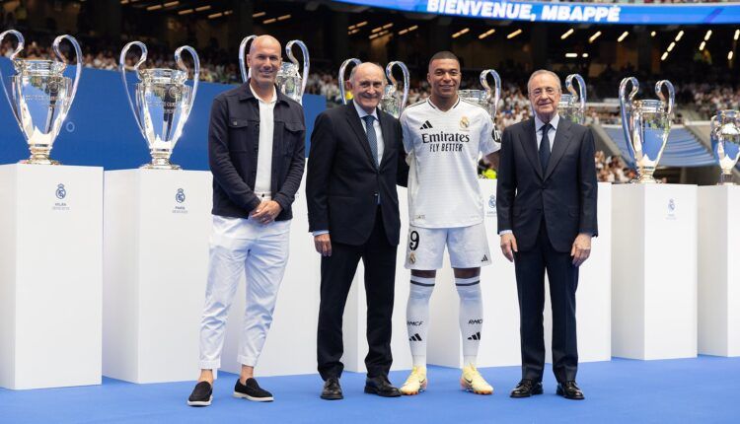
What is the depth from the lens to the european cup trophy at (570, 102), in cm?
661.7
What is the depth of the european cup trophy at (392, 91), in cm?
630.9
